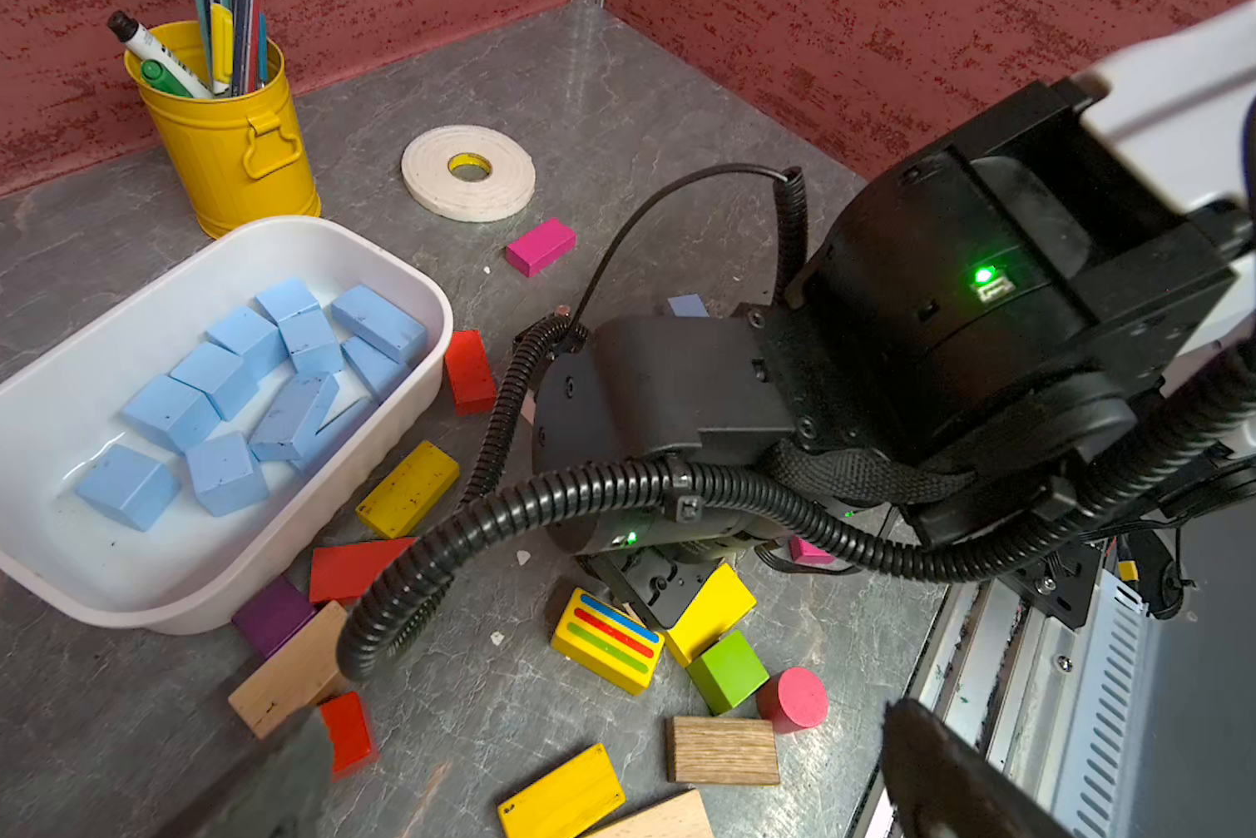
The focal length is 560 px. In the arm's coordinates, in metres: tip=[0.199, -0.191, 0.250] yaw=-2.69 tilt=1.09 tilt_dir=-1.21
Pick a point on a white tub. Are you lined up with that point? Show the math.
White tub: at (171, 577)
Spot straight below the gripper: (526, 800)
Gap right in the image ≈ -0.204 m
Gap up in the image ≈ 0.098 m
Image right, in the arm's axes = (cos(yaw), sin(yaw)) = (cos(-2.69), sin(-2.69)) = (-0.900, -0.436)
Image up, in the arm's axes = (-sin(yaw), cos(yaw)) = (0.436, -0.900)
Move = gap right * image right + gap up * image up = -0.204 * (-0.900, -0.436) + 0.098 * (0.436, -0.900) = (0.226, 0.001) m
New position = tip + move = (0.199, -0.191) + (0.226, 0.001) = (0.425, -0.190) m
Length of the move = sqrt(0.226^2 + 0.001^2) = 0.226 m
Lined up (within 0.02 m)? 0.226 >= 0.02, so no
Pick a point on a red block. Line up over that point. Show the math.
Red block: at (348, 567)
Spot straight below the gripper: (526, 800)
Gap right in the image ≈ -0.110 m
Gap up in the image ≈ 0.106 m
Image right, in the arm's axes = (cos(yaw), sin(yaw)) = (cos(-2.69), sin(-2.69)) = (-0.900, -0.436)
Image up, in the arm's axes = (-sin(yaw), cos(yaw)) = (0.436, -0.900)
Move = gap right * image right + gap up * image up = -0.110 * (-0.900, -0.436) + 0.106 * (0.436, -0.900) = (0.145, -0.047) m
New position = tip + move = (0.199, -0.191) + (0.145, -0.047) = (0.344, -0.238) m
Length of the move = sqrt(0.145^2 + (-0.047)^2) = 0.152 m
Lined up already (within 0.02 m)? 0.152 >= 0.02, so no
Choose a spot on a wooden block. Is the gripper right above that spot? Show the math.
Wooden block: at (665, 835)
Spot straight below the gripper: (526, 800)
Gap right in the image ≈ 0.070 m
Gap up in the image ≈ -0.013 m
Image right, in the arm's axes = (cos(yaw), sin(yaw)) = (cos(-2.69), sin(-2.69)) = (-0.900, -0.436)
Image up, in the arm's axes = (-sin(yaw), cos(yaw)) = (0.436, -0.900)
Move = gap right * image right + gap up * image up = 0.070 * (-0.900, -0.436) + (-0.013) * (0.436, -0.900) = (-0.069, -0.019) m
New position = tip + move = (0.199, -0.191) + (-0.069, -0.019) = (0.130, -0.210) m
Length of the move = sqrt((-0.069)^2 + (-0.019)^2) = 0.072 m
Lined up (within 0.02 m)? 0.072 >= 0.02, so no
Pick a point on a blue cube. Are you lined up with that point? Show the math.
Blue cube: at (132, 488)
Spot straight below the gripper: (526, 800)
Gap right in the image ≈ -0.226 m
Gap up in the image ≈ 0.133 m
Image right, in the arm's axes = (cos(yaw), sin(yaw)) = (cos(-2.69), sin(-2.69)) = (-0.900, -0.436)
Image up, in the arm's axes = (-sin(yaw), cos(yaw)) = (0.436, -0.900)
Move = gap right * image right + gap up * image up = -0.226 * (-0.900, -0.436) + 0.133 * (0.436, -0.900) = (0.261, -0.021) m
New position = tip + move = (0.199, -0.191) + (0.261, -0.021) = (0.460, -0.212) m
Length of the move = sqrt(0.261^2 + (-0.021)^2) = 0.262 m
Lined up (within 0.02 m)? 0.262 >= 0.02, so no
